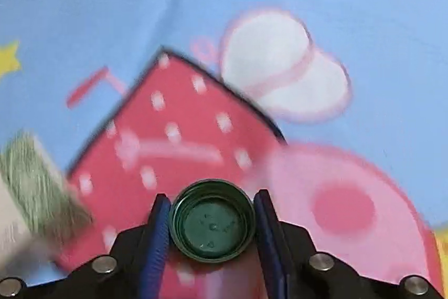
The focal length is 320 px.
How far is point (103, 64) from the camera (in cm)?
16.3
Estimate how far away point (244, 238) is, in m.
0.109
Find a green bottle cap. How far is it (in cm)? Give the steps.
Position in the image: (212, 228)
Endpoints: (212, 179), (212, 264)
Apparent size = 264 − 179 = 85 px
Physical size ≈ 3.1 cm
Distance from the camera = focal length × physical size / apparent size = 320 × 3.1 / 85 = 11.7 cm
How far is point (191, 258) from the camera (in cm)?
10.6
